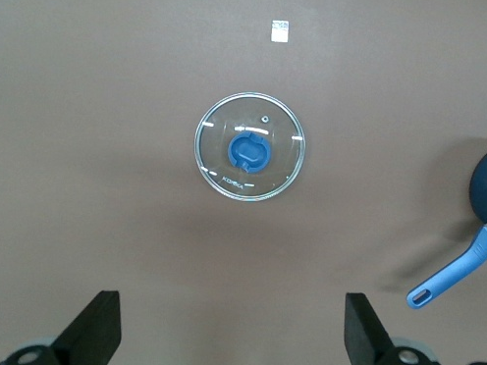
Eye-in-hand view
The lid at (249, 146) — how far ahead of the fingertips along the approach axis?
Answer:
15.7 inches
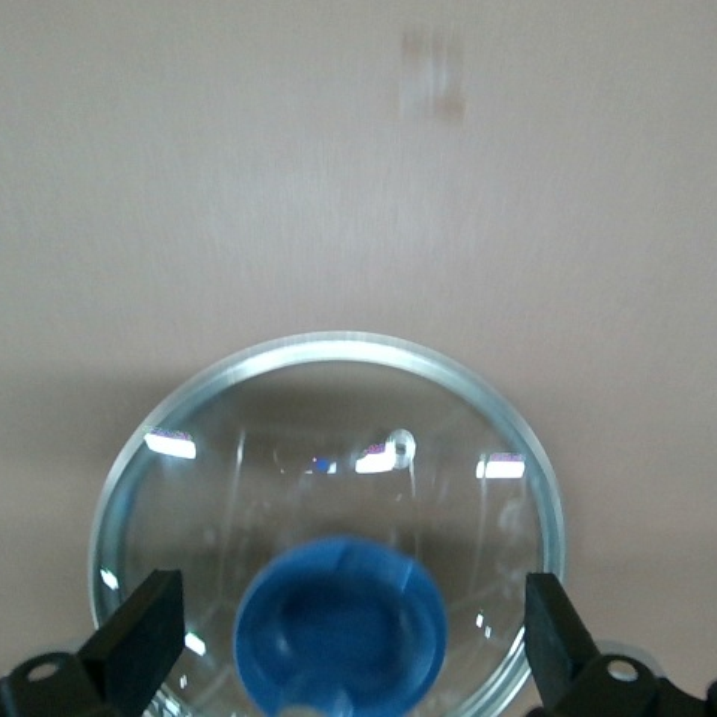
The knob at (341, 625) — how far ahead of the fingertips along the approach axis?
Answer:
0.4 inches
